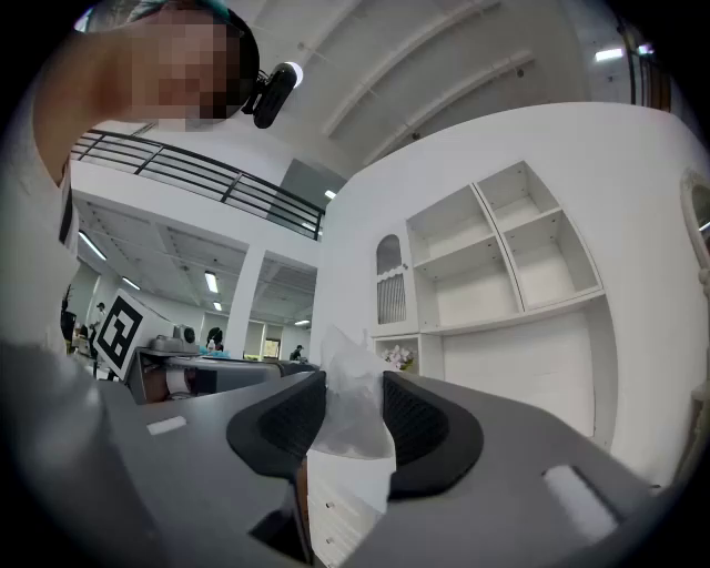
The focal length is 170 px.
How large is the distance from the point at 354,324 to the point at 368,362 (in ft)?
4.482

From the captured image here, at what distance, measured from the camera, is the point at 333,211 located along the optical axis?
266.6 centimetres

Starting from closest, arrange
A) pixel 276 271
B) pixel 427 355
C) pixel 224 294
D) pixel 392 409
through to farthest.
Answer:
pixel 392 409 < pixel 427 355 < pixel 276 271 < pixel 224 294

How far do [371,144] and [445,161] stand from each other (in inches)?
134.93

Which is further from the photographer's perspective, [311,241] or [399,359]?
[311,241]

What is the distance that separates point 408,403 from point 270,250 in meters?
2.298

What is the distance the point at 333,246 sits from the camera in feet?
7.300

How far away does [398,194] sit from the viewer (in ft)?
4.736

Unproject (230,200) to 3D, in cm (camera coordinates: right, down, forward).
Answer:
(-197.7, -132.6, 208.9)

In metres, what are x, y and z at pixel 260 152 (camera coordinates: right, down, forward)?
(-1.926, -2.646, 2.553)

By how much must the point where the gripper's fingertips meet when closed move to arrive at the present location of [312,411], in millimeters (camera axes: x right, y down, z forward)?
(-20, 23, -21)

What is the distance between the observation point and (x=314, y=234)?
277.8 centimetres

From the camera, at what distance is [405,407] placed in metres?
0.079

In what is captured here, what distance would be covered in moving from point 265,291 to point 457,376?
13.401 ft

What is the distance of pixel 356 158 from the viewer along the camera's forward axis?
3.758m

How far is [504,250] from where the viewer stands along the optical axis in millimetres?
498

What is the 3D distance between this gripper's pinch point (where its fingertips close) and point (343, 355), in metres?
0.008

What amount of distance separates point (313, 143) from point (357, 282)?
361.5 centimetres

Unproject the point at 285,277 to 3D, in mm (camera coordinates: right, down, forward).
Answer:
(-1377, -136, 3102)

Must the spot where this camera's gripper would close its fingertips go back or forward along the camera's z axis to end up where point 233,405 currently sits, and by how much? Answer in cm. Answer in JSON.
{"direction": "back", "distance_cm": 5.5}

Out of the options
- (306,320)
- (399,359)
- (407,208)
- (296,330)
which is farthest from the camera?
(296,330)

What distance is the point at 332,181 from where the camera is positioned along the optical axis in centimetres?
343.4

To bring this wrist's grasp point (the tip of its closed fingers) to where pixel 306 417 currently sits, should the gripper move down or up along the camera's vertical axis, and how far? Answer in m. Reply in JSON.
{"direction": "down", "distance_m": 0.023}

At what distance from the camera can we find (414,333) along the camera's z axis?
0.700 m

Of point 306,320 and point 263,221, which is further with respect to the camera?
point 306,320

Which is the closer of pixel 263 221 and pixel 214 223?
pixel 214 223

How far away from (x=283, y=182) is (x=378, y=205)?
2.631 meters
